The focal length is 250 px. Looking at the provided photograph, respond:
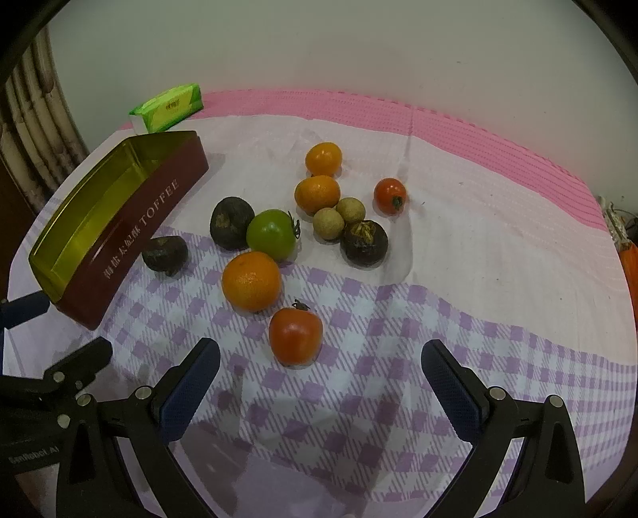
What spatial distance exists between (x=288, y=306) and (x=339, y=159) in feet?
0.507

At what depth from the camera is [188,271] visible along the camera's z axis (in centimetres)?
18.3

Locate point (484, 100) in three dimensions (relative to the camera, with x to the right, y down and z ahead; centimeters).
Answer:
(30.3, -31.0, 29.4)

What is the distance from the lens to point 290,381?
142mm

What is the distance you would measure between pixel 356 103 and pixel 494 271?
358 millimetres

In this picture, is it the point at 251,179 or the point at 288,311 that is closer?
the point at 288,311

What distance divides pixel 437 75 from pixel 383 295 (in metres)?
0.420

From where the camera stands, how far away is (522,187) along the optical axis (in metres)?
0.257

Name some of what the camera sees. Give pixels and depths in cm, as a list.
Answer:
- green tomato (270,236): 16.7 cm
- small red tomato (390,196): 20.0 cm

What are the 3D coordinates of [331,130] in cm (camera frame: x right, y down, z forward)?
(1.6, -19.3, 30.2)

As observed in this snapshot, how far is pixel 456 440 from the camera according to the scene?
11.3cm

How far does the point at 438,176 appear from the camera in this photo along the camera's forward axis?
24.6cm

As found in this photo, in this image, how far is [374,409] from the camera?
0.428 feet

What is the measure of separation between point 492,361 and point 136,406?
21.0 centimetres

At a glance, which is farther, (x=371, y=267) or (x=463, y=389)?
(x=371, y=267)

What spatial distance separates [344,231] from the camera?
0.187 metres

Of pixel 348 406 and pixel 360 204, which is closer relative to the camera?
pixel 348 406

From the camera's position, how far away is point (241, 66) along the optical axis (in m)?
0.378
